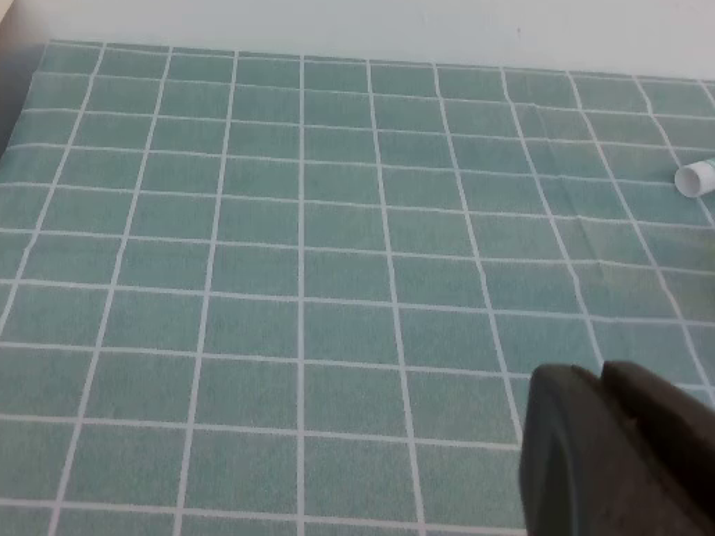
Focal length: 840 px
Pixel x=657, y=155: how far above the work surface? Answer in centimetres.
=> 0 cm
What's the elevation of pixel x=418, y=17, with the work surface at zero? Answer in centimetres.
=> 3 cm
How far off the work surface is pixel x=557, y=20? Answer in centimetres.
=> 4 cm
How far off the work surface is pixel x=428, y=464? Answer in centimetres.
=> 0 cm
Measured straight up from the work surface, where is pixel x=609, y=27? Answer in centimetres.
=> 4 cm
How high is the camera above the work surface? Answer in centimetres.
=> 30 cm
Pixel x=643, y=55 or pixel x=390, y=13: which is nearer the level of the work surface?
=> pixel x=643, y=55
